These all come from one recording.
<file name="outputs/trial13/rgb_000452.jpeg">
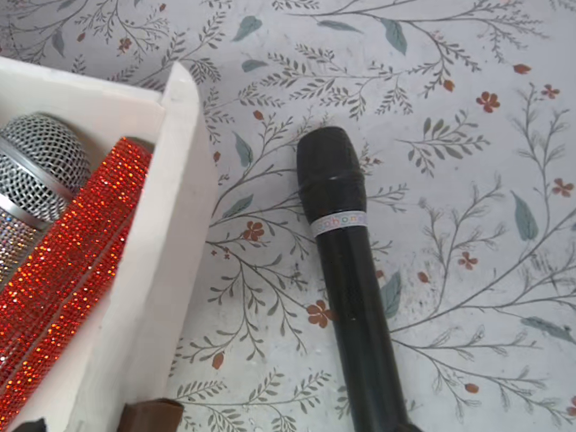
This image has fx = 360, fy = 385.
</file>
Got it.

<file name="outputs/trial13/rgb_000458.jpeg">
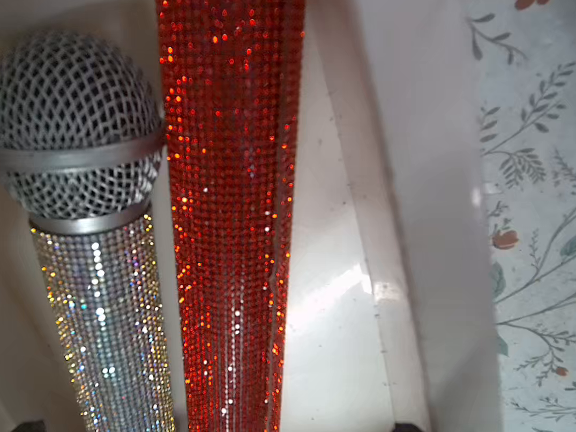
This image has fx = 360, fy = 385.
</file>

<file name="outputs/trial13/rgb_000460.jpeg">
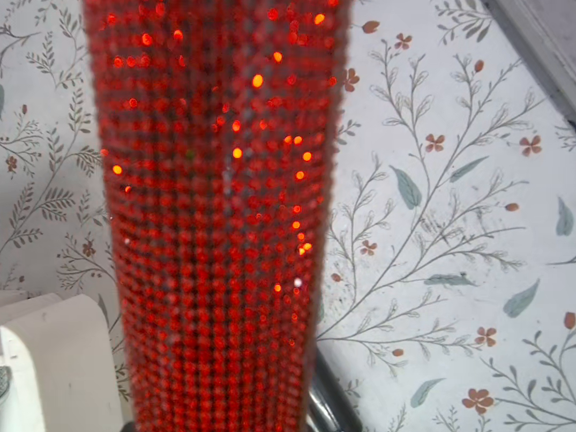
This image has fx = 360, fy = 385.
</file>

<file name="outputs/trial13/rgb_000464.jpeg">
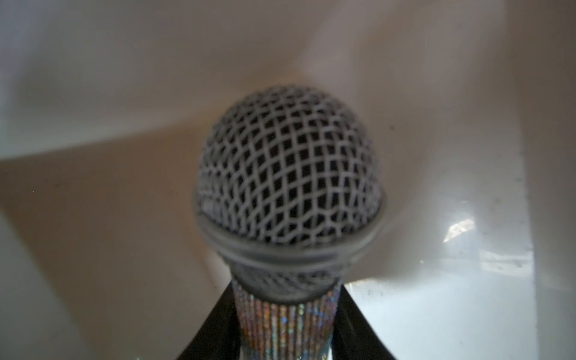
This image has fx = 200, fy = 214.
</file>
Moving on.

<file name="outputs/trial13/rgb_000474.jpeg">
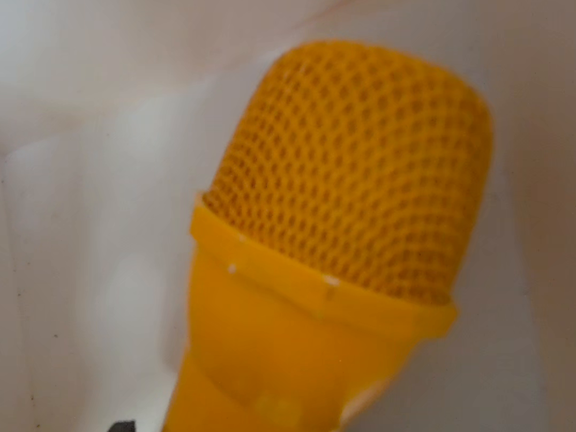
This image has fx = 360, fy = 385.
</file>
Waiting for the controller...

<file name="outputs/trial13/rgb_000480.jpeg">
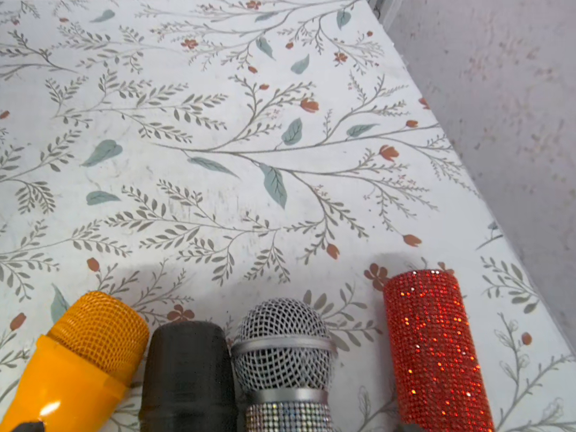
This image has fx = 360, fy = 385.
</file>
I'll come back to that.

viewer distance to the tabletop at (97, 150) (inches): 10
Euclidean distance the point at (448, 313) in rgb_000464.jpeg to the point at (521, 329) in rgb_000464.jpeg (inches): 1
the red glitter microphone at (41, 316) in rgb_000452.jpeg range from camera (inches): 6
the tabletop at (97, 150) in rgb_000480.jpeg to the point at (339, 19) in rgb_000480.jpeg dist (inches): 11
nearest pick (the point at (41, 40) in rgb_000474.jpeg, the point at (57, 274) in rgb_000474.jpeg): point at (41, 40) in rgb_000474.jpeg
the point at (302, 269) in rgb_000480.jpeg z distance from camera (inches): 9
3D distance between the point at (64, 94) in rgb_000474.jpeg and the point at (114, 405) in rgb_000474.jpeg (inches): 4
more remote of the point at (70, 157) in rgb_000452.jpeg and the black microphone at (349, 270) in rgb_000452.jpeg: black microphone at (349, 270) in rgb_000452.jpeg
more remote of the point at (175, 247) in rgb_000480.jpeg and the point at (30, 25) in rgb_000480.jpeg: point at (30, 25) in rgb_000480.jpeg
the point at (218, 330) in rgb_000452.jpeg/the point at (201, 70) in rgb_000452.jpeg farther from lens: point at (201, 70) in rgb_000452.jpeg
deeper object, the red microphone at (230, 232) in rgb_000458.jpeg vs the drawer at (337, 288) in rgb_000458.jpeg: drawer
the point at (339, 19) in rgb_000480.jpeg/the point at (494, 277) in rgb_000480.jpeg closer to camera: point at (494, 277) in rgb_000480.jpeg
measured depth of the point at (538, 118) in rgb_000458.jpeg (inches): 8
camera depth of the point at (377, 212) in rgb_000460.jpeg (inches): 12
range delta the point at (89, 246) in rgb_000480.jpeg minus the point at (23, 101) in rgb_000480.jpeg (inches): -2
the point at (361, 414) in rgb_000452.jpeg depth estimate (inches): 9
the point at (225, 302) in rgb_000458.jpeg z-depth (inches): 4
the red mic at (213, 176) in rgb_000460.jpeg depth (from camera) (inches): 2
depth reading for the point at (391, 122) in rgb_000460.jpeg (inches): 12
